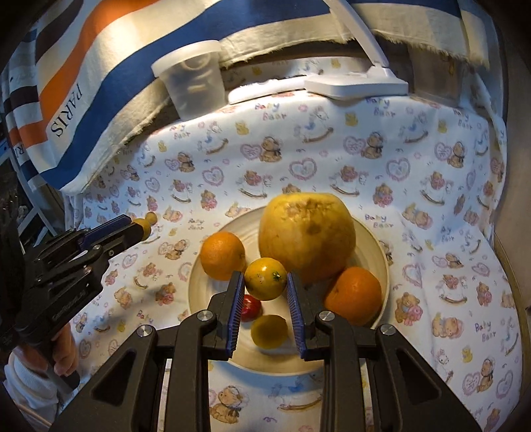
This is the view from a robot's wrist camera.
- Is the breadth of the large yellow pomelo near (307, 231) smaller than 15 cm? Reply YES or NO.
- YES
- I need the actual distance from the cream plate near (282, 360) to the small orange near (222, 255), not the on-screen one. I need it in cm.
- approximately 10.7 cm
- What's the range from the camera to the cream plate near (282, 360) (cm)?
- approximately 13.5 cm
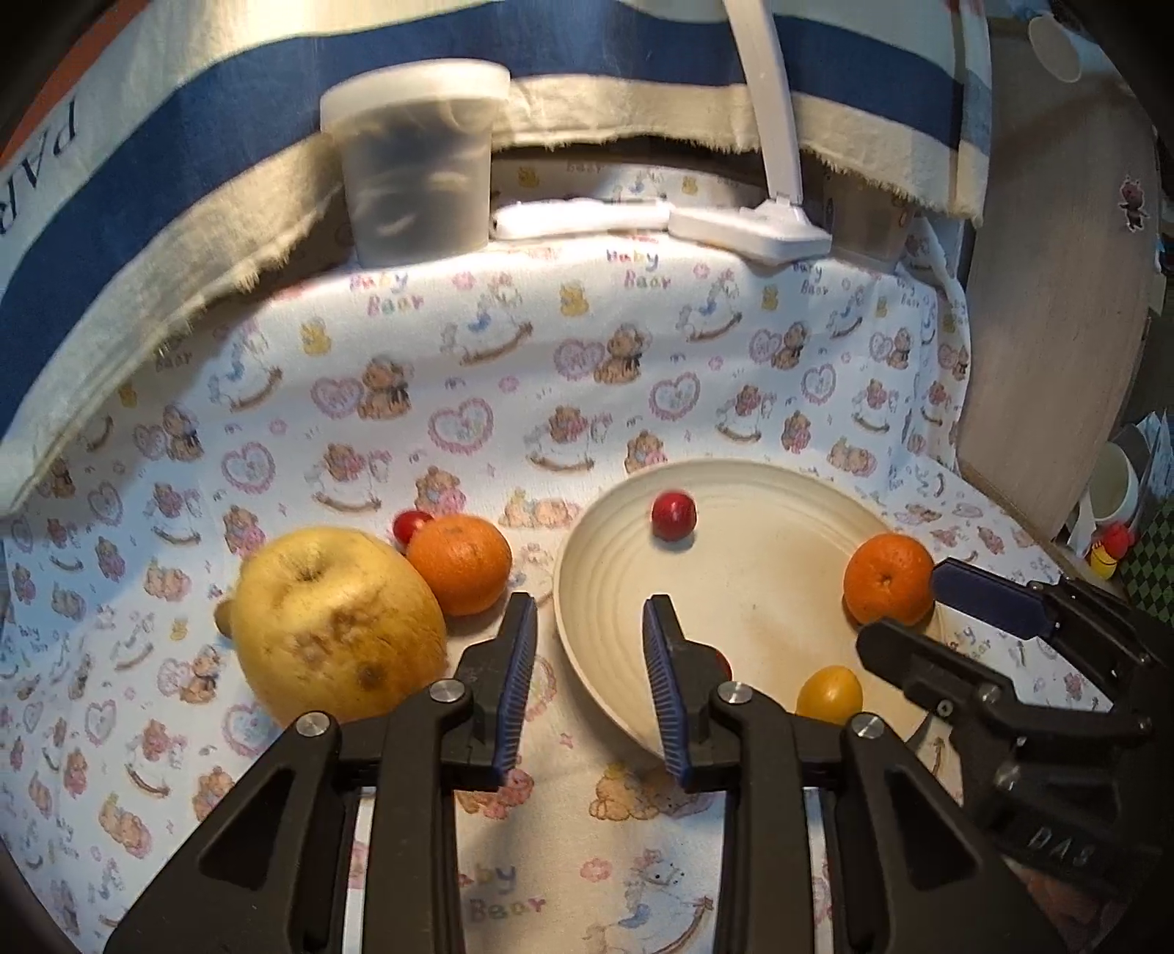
- I need the actual distance from the cloth near (352, 398) to the plate near (756, 581), not the on-screen one. I need it in cm.
- approximately 23.0 cm
- What's the range from the camera to the plate near (756, 581) (cm)?
- approximately 21.7 cm
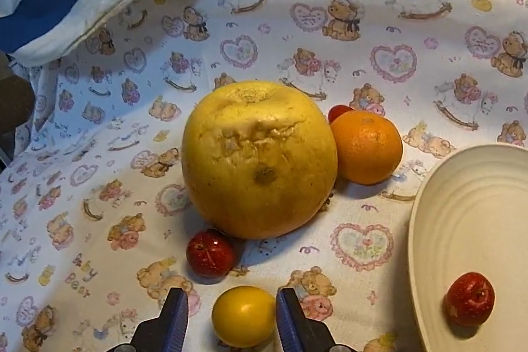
- I need the actual distance from the big yellow fruit near (258, 146) to the bear-print cloth near (71, 250), not the on-screen one. I need it in cm.
- approximately 17.1 cm
- What's the range from the camera to the big yellow fruit near (258, 146) (cm)?
- approximately 12.4 cm
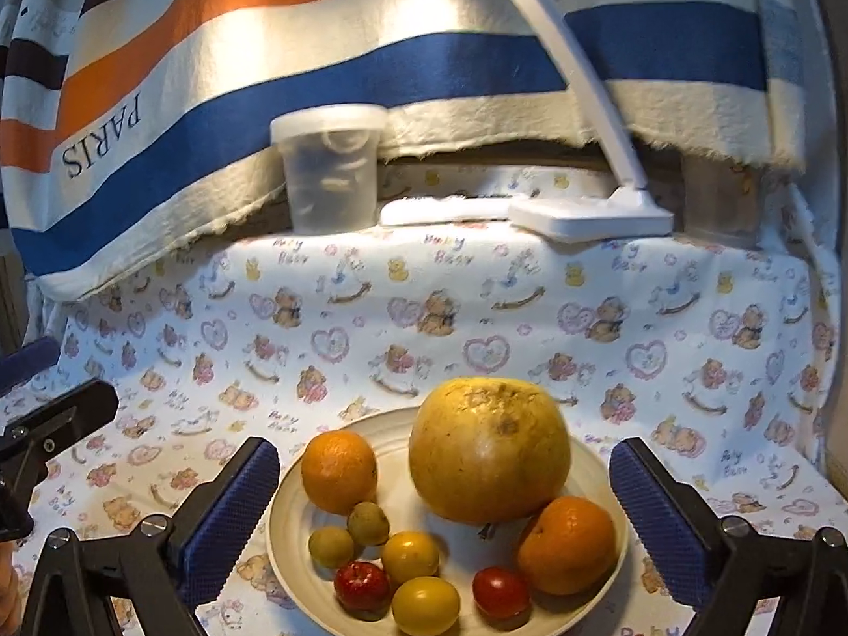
- I need the actual distance from the striped cloth near (168, 89) to the plastic tub near (327, 145), not the on-screen one. I need it in cm.
- approximately 17.1 cm
- What's the range from the camera to the small round brown-green fruit near (367, 521) (cm)?
- approximately 18.4 cm
